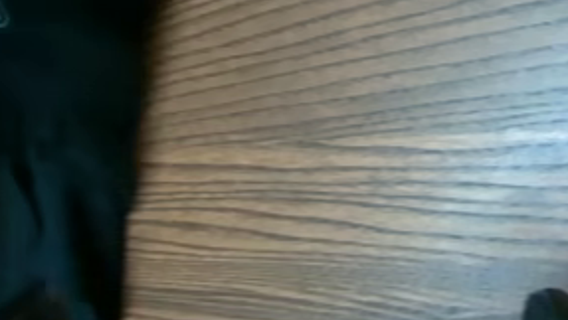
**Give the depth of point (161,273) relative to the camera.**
35.0 cm

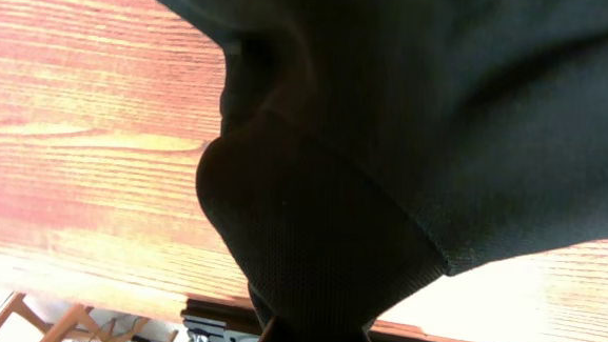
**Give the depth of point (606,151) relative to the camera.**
14.9 cm

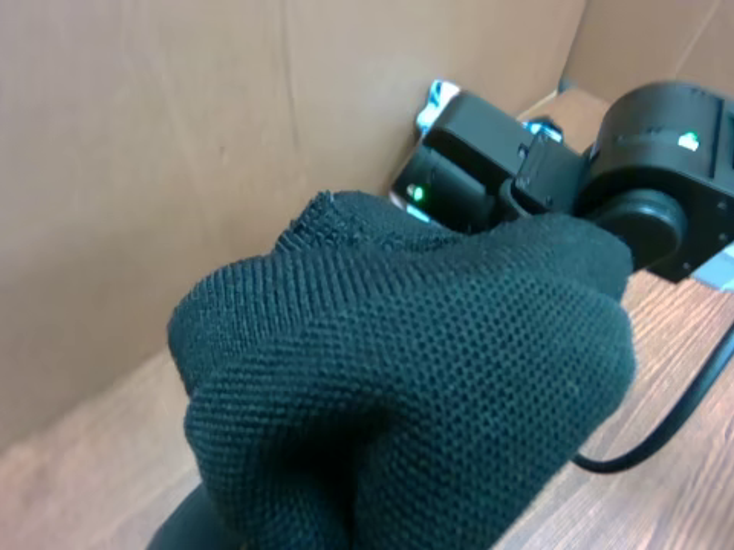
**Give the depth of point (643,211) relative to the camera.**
20.7 cm

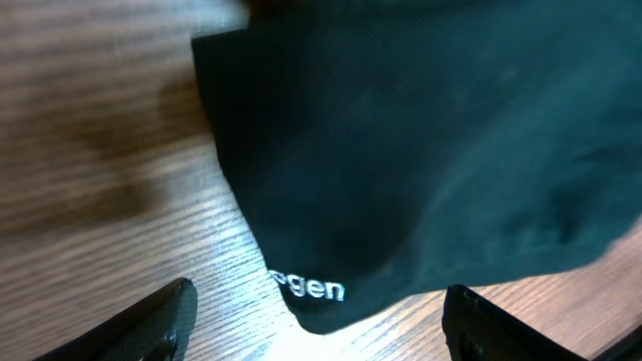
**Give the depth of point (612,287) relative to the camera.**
26.0 cm

